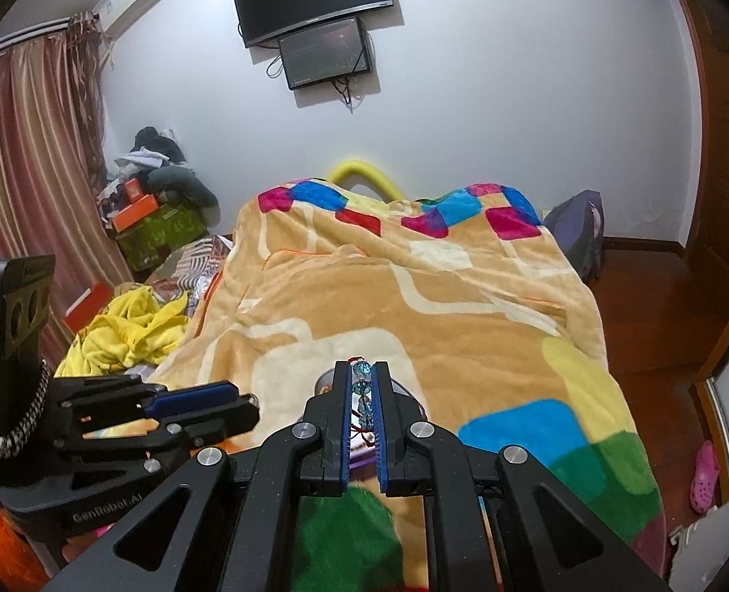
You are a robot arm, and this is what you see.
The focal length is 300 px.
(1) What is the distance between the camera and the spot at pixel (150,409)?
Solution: 12.2 centimetres
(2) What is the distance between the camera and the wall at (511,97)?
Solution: 102.1 centimetres
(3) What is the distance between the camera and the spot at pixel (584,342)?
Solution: 37.6 centimetres
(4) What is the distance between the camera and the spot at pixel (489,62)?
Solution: 94.2 centimetres
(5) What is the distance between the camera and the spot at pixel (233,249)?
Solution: 70.5 centimetres
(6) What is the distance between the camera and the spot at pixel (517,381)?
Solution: 23.3 centimetres
